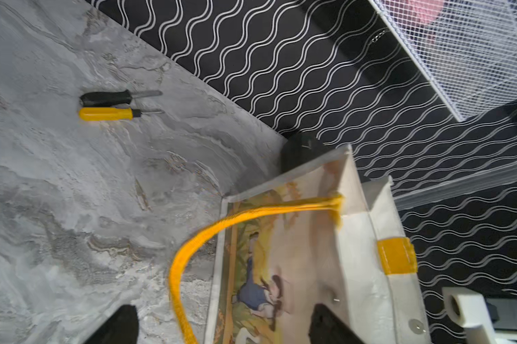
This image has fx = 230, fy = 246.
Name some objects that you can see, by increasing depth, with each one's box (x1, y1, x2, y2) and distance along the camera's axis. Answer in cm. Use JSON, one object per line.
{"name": "yellow screwdriver", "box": [79, 107, 164, 121], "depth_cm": 33.2}
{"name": "black screwdriver", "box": [80, 90, 162, 107], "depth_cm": 34.2}

